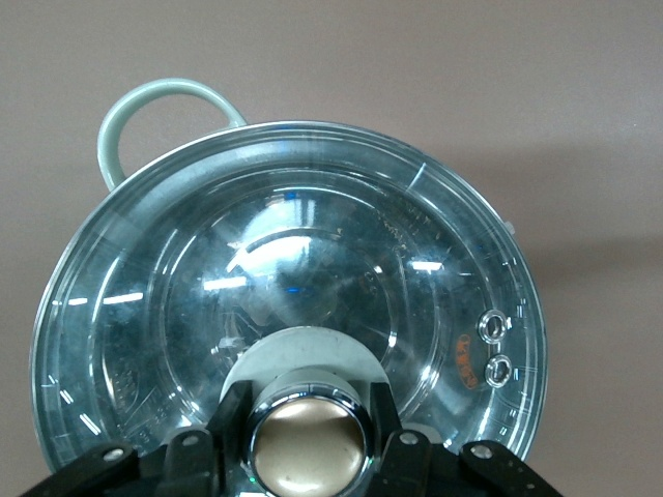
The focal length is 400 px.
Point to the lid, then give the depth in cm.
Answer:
(312, 250), 22.5 cm

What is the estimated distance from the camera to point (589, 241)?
1.117 feet

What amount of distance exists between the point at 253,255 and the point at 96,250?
75mm

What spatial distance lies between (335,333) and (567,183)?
0.273 meters

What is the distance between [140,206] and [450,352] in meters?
0.175

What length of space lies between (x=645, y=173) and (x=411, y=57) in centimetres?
22.4

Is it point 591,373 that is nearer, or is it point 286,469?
point 286,469

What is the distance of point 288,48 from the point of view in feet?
0.990

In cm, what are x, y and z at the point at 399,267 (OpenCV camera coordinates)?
(3.7, 0.8, 22.9)

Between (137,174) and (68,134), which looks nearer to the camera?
(137,174)

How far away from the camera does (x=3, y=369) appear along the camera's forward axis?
0.307m

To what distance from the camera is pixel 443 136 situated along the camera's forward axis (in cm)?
31.9

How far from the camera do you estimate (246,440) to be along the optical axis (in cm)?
13.7

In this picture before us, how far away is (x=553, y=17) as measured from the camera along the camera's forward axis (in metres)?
0.319

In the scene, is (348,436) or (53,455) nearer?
(348,436)

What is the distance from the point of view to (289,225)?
219mm

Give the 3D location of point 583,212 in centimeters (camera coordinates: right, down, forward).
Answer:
(21.1, -3.4, 33.7)

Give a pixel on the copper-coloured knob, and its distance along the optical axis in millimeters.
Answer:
(310, 448), 136 millimeters

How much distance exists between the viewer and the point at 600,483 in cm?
36.6
